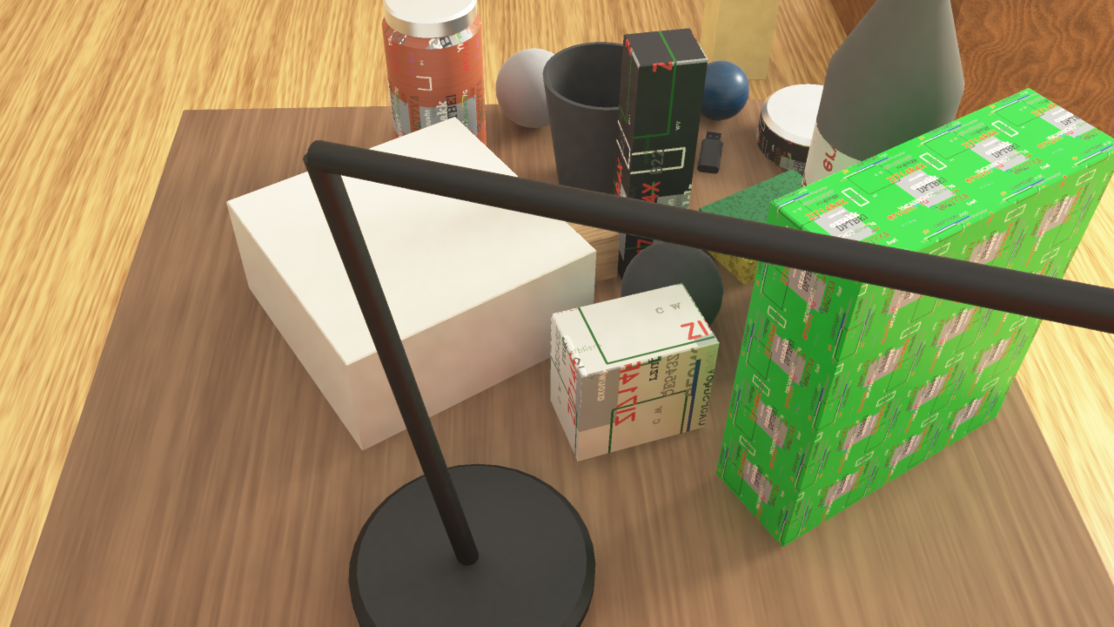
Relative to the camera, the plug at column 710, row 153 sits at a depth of 847 millimetres.
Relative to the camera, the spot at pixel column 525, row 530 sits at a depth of 585 millimetres.
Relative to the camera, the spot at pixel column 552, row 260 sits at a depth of 650 millimetres.
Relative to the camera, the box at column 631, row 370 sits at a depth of 597 millimetres.
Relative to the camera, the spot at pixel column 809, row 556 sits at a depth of 597 millimetres.
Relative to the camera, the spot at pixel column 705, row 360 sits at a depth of 613 millimetres.
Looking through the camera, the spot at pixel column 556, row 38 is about 2341 millimetres away.
